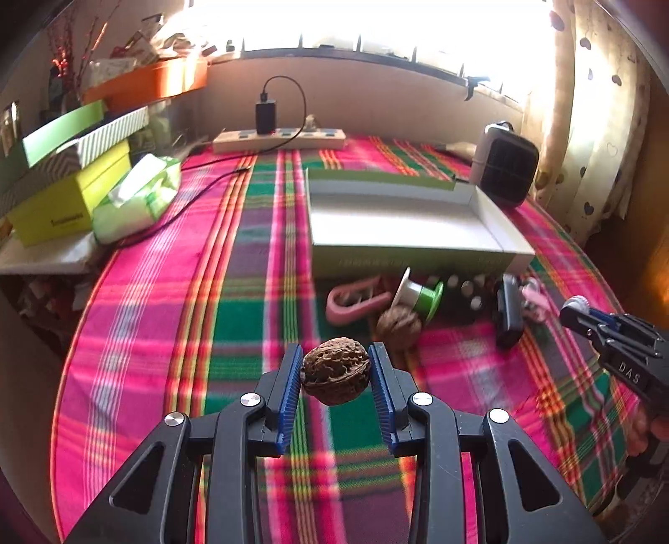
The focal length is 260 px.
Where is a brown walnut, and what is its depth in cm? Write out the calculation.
Location: (335, 370)
Edges: (302, 386), (368, 358)
Span in pixels = √((368 - 302)² + (386 - 358)²) = 72 px
Real span ≈ 3.0 cm
Depth = focal length · real span / span in pixels = 260 · 3.0 / 72 = 10.8 cm
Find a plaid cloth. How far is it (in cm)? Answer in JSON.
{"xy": [196, 310], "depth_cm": 17.8}
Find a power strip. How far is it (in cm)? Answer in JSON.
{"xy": [324, 138], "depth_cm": 42.4}
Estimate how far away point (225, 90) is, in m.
0.45
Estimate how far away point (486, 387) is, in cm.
15.4
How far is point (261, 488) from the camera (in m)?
0.10
